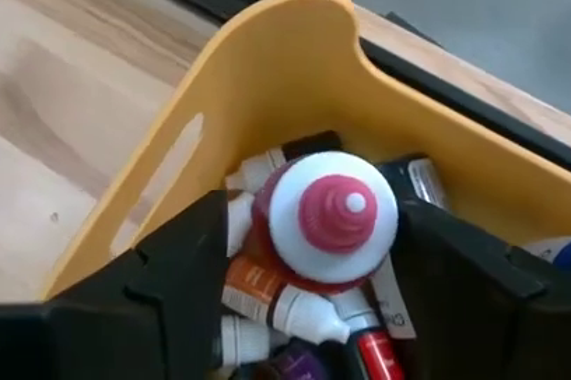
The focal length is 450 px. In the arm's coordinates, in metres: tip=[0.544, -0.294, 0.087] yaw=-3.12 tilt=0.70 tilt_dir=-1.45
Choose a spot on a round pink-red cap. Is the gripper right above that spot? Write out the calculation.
Round pink-red cap: pixel (330, 213)
Going straight down, the gripper lands at: (312, 207)
Gap right in the picture ≈ 0.003 m
Gap up in the picture ≈ -0.004 m
Picture right, in the arm's axes = (cos(yaw), sin(yaw)) = (cos(-3.12), sin(-3.12)) = (-1.000, -0.022)
Picture up, in the arm's axes = (-sin(yaw), cos(yaw)) = (0.022, -1.000)
Move = gap right × picture right + gap up × picture up = 0.003 × (-1.000, -0.022) + (-0.004) × (0.022, -1.000) = (-0.003, 0.004) m
Goal = tip + move = (0.544, -0.294) + (-0.003, 0.004) = (0.541, -0.290) m
Distance to move = √((-0.003)² + 0.004²) = 0.005 m
Lined up (within 0.02 m)? 0.005 < 0.02, so yes
